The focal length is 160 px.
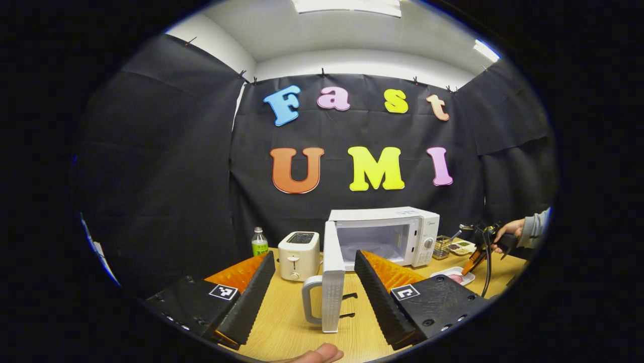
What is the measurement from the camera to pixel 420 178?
0.833 metres

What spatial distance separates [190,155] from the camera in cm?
56.3

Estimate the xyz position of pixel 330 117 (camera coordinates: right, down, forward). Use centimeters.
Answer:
(6.7, -46.9, 92.1)

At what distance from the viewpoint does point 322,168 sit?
0.882 meters

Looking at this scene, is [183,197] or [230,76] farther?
[230,76]

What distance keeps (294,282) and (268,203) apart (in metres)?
0.502

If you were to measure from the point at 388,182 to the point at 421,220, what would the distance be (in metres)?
0.439

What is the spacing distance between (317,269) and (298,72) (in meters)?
1.423

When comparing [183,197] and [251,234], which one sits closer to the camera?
[183,197]

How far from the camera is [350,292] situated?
1.203ft

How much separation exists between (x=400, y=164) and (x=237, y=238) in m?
1.073

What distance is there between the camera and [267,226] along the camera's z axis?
81.9cm

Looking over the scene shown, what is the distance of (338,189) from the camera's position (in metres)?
0.874

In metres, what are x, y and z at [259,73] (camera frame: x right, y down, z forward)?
(-0.500, -1.045, 0.963)

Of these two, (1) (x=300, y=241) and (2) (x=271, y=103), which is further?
(2) (x=271, y=103)

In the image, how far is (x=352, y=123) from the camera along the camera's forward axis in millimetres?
921

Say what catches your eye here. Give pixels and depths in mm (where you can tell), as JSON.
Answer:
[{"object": "white microwave", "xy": [397, 234]}, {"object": "toaster", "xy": [299, 254], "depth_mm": 433}, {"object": "green-labelled bottle", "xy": [259, 242], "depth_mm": 495}, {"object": "plate", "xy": [468, 278]}]

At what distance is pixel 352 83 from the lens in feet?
3.084
